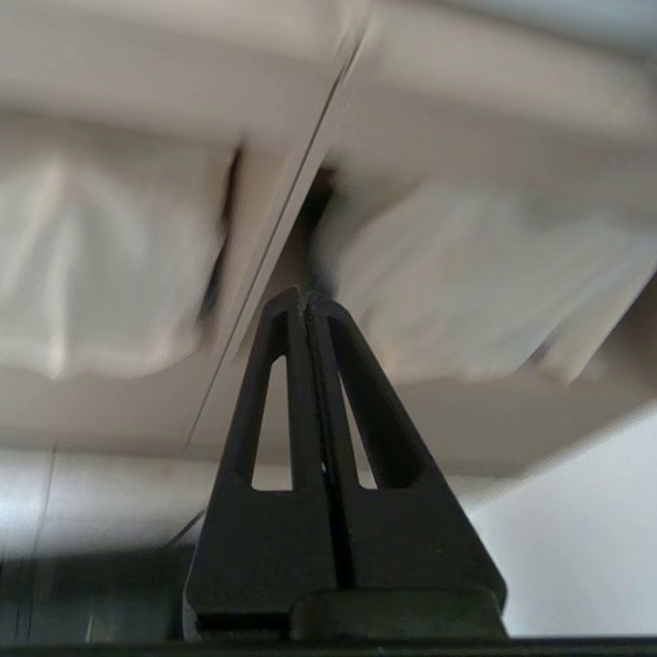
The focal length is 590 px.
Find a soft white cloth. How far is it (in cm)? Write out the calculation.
Location: (489, 279)
Opposite edges: (330, 281), (646, 281)
Apparent size = 646 − 330 = 316 px
Actual size ≈ 47.2 cm
Distance = focal length × actual size ÷ apparent size = 590 × 47.2 ÷ 316 = 88.1 cm
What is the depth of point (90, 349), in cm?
82.5
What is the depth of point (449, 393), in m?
0.999
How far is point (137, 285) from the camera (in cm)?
81.7
